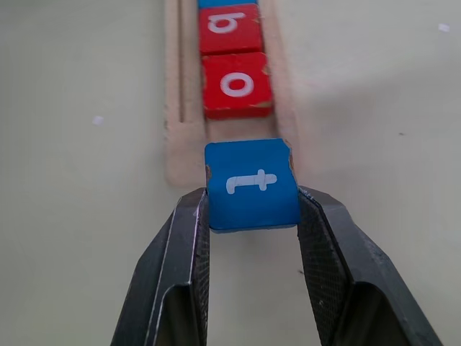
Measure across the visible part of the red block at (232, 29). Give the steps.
Physical span ≈ 3.0 cm
Endpoints: (199, 32), (260, 27)
Span in pixels = √((260 - 199)² + (32 - 27)²) = 61 px
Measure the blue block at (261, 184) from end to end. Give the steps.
Physical span ≈ 3.0 cm
Endpoints: (207, 188), (295, 182)
Span in pixels = √((295 - 207)² + (188 - 182)²) = 88 px
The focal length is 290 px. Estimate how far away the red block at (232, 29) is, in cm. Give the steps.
Depth = focal length × physical span / span in pixels = 290 × 3.0 / 61 = 14.3 cm
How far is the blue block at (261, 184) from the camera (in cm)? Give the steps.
Depth = focal length × physical span / span in pixels = 290 × 3.0 / 88 = 9.9 cm
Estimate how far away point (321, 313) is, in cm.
7.2
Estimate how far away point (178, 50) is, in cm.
15.0
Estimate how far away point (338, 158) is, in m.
0.12
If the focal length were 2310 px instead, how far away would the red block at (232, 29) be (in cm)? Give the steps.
Depth = focal length × physical span / span in pixels = 2310 × 3.0 / 61 = 113.6 cm
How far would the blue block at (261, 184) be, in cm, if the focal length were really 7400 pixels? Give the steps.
Depth = focal length × physical span / span in pixels = 7400 × 3.0 / 88 = 252.3 cm
